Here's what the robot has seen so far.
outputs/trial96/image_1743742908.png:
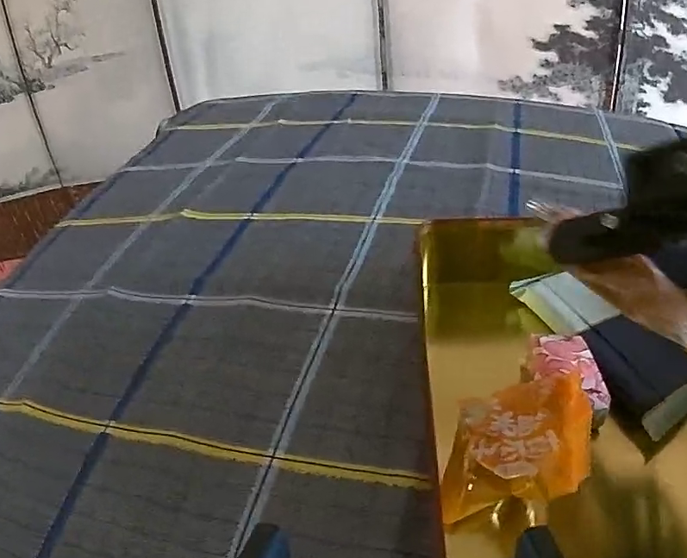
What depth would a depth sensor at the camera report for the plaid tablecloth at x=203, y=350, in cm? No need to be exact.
about 32 centimetres

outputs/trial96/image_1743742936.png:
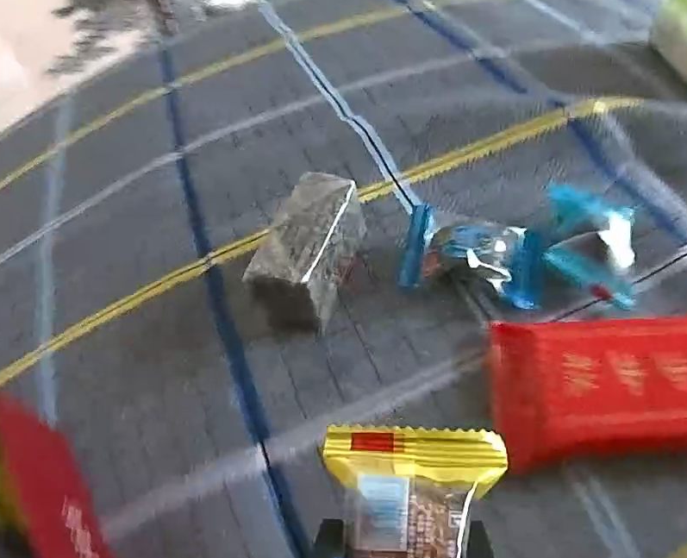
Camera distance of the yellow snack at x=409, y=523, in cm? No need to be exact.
about 10 centimetres

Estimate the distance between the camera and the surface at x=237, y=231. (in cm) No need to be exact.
about 28 centimetres

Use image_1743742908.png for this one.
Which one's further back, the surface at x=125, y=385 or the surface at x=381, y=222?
the surface at x=381, y=222

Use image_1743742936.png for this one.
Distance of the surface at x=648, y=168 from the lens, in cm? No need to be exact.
about 26 centimetres

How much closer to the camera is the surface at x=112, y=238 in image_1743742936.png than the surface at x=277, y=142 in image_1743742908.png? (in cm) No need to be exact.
28 centimetres

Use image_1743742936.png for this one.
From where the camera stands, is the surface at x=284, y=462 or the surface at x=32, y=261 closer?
the surface at x=284, y=462

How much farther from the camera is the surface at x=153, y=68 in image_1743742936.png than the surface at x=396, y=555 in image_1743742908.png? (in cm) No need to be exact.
25 centimetres

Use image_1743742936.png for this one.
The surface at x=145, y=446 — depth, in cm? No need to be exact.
about 21 centimetres

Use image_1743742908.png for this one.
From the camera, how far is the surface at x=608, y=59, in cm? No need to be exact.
about 96 centimetres

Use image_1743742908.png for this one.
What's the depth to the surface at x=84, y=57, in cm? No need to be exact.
about 122 centimetres

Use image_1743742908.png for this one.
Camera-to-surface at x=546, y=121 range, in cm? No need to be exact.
about 59 centimetres

